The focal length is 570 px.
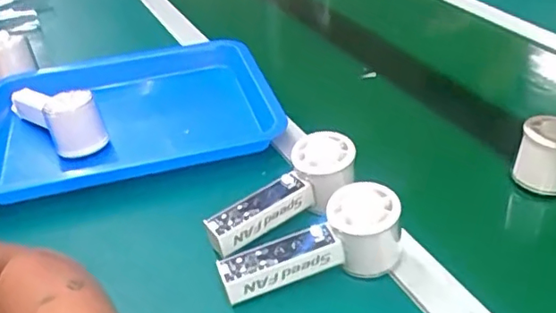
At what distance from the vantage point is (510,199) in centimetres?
57.9

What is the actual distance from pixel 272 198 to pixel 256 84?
24.6cm

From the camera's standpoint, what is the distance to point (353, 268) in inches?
18.40

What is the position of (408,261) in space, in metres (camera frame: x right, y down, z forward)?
(0.110, 0.088, 0.482)

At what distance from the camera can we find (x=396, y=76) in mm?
807

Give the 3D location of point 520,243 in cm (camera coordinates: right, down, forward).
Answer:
(26.2, 9.4, 61.9)

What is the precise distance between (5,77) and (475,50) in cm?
81.5

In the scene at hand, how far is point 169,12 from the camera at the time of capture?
1014 millimetres

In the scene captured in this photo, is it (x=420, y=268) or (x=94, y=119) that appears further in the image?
(x=94, y=119)

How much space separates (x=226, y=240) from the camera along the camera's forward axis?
484 mm

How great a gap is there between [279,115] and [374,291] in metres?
0.244

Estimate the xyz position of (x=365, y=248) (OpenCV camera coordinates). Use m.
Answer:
(0.068, 0.072, 0.449)

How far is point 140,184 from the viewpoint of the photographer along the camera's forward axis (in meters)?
0.608

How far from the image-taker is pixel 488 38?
0.996 metres

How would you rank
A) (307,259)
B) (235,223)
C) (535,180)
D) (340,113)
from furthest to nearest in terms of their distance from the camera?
(340,113), (535,180), (235,223), (307,259)

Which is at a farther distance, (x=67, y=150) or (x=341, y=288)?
(x=67, y=150)

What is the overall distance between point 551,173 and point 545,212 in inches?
1.87

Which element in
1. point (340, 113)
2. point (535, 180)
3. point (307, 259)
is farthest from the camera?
point (340, 113)

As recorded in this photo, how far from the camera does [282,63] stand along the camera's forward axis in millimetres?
1175

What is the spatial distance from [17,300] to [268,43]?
3.272ft

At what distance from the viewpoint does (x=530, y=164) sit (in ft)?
1.793

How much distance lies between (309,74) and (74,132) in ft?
1.711
